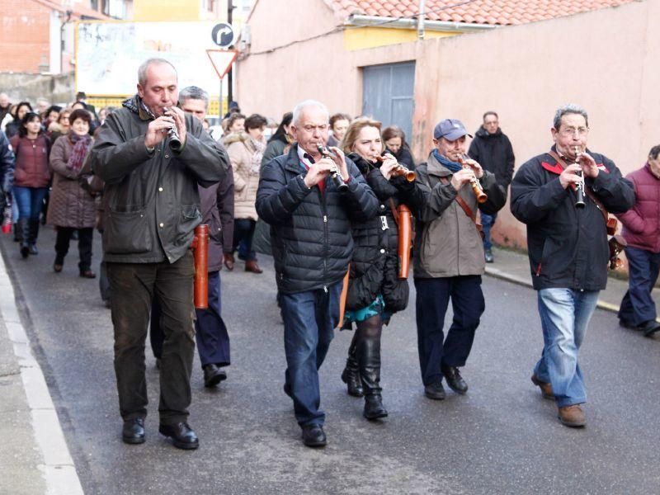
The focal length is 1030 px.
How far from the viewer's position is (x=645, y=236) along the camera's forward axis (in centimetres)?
907

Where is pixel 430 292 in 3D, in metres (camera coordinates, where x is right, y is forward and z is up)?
(0.63, 6.50, -0.28)

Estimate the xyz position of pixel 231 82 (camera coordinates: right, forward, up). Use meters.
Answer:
(-2.34, 24.55, 3.93)

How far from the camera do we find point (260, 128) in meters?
12.1

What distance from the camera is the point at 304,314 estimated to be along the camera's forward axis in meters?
5.70

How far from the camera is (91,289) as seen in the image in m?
10.7

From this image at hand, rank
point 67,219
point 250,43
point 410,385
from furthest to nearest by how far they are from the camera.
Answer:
point 250,43, point 67,219, point 410,385

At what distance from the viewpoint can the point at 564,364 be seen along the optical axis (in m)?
6.13

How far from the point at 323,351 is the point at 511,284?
6.25 m

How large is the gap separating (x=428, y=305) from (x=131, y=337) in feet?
6.52

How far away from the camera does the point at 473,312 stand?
657 centimetres

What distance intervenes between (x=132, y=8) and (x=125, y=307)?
7165 cm

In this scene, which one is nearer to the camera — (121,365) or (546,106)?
(121,365)

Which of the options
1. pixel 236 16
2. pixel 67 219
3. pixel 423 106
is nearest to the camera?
pixel 67 219

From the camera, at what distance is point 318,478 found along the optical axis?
5.15m

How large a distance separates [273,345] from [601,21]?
23.4 ft

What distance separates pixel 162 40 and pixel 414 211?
35.5 meters

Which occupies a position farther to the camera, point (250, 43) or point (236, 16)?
point (236, 16)

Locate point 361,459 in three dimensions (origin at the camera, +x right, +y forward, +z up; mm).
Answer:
(168, 5472, -1122)

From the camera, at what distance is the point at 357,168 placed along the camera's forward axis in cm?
595

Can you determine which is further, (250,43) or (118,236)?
(250,43)

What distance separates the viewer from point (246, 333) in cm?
869

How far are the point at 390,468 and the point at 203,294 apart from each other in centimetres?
141
